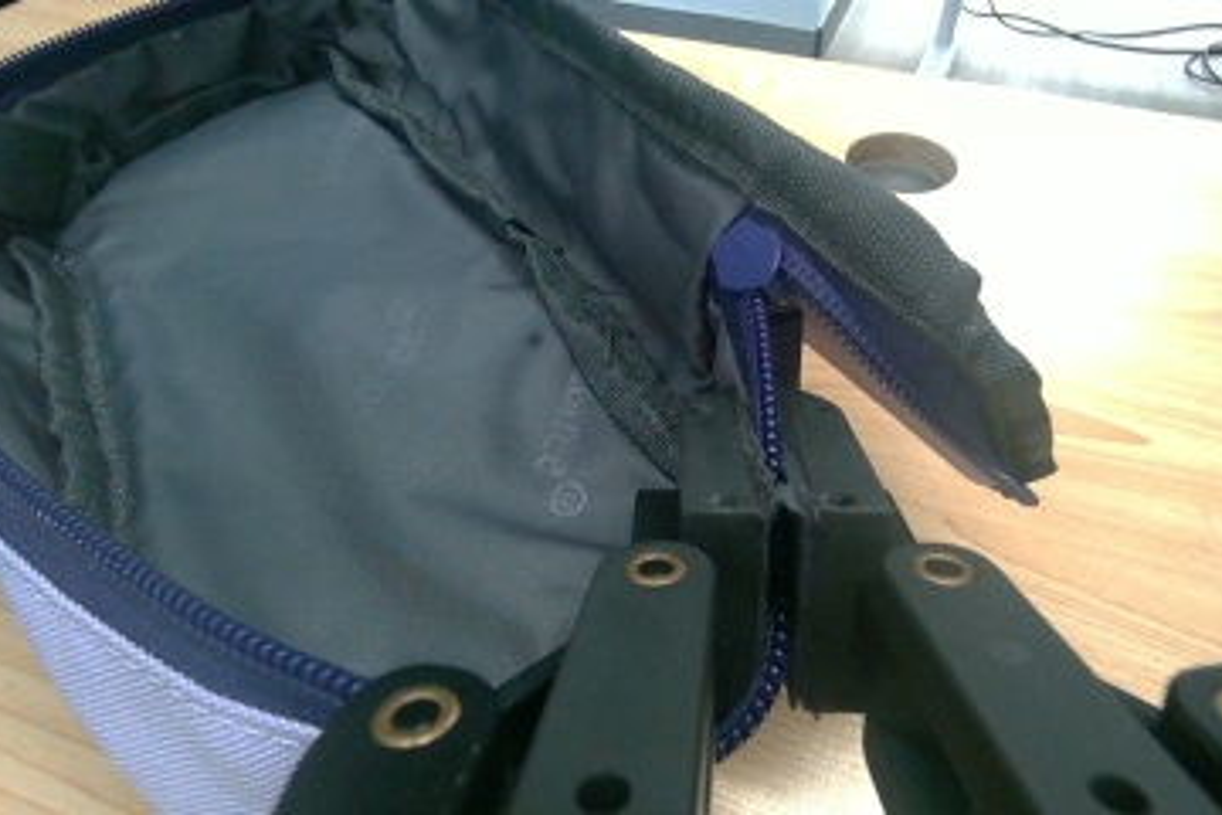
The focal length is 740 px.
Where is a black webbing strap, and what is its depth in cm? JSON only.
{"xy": [18, 151], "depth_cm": 18.2}
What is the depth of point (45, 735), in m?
0.178
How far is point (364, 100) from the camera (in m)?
0.200
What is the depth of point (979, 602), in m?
0.065
